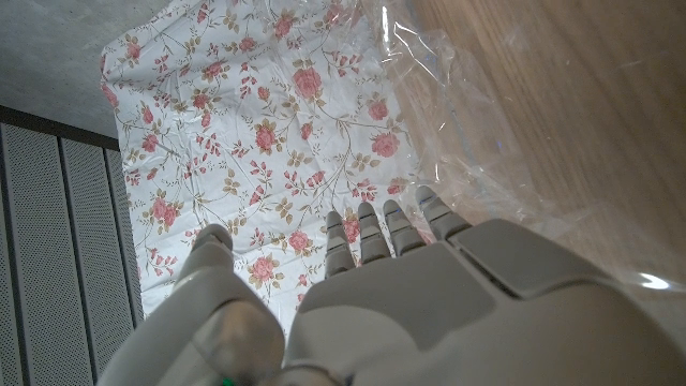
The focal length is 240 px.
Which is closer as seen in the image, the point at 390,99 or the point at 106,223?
the point at 390,99

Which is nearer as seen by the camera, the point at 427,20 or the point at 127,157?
the point at 427,20

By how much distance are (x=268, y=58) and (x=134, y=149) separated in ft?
1.714

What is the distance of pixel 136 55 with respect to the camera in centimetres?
83.5

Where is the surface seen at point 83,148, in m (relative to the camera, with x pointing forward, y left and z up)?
(1.328, 1.417, 0.258)

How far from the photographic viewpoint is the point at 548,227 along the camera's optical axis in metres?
0.185

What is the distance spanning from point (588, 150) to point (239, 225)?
2.248ft

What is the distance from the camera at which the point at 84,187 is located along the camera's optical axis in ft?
4.192

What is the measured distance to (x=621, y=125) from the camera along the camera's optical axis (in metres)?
0.111

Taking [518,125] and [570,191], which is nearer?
[570,191]

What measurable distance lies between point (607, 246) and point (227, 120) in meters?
0.762

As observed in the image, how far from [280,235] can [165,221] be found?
37.6 centimetres

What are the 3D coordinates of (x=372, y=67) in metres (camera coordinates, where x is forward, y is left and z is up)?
(0.620, -0.090, 0.315)

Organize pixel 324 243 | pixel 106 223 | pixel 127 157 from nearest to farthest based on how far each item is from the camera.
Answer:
pixel 324 243 < pixel 127 157 < pixel 106 223

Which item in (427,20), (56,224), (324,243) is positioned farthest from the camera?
(56,224)

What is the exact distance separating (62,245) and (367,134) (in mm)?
1501

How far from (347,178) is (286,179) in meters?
0.173

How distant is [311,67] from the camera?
2.162 ft

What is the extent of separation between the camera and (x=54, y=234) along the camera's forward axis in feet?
3.617

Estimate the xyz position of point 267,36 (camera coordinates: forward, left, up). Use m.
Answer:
(0.718, 0.212, 0.448)

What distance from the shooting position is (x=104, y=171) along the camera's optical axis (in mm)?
1401

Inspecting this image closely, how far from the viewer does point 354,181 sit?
0.594 metres

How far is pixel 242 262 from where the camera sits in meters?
0.632
